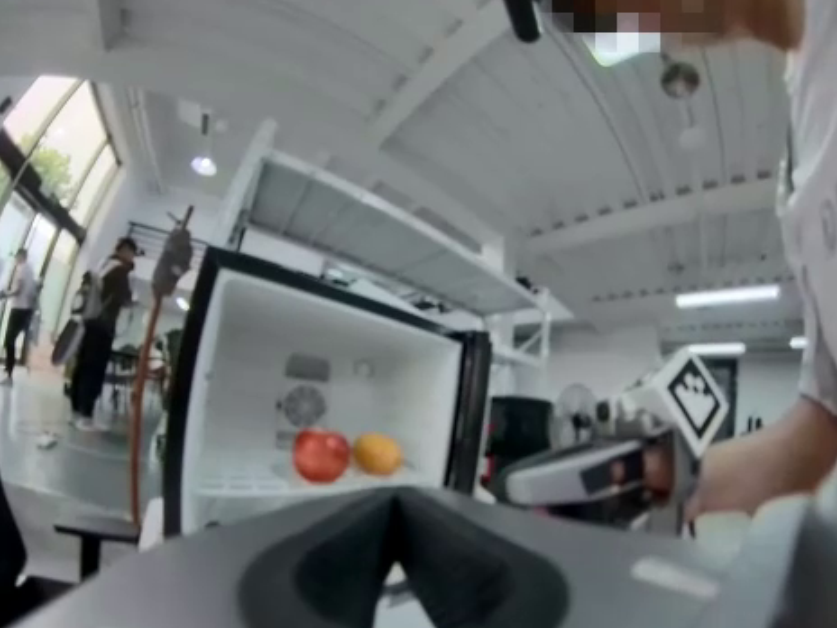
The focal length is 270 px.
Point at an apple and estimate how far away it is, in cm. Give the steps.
Pixel: (320, 453)
Opposite edges: (294, 456), (349, 456)
Span in pixels = 349 − 294 = 55 px
Physical span ≈ 7.0 cm
Distance from the camera = focal length × physical span ÷ span in pixels = 270 × 7.0 ÷ 55 = 34.4 cm
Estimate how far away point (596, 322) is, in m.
3.777
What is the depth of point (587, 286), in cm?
321.5
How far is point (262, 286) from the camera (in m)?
0.281
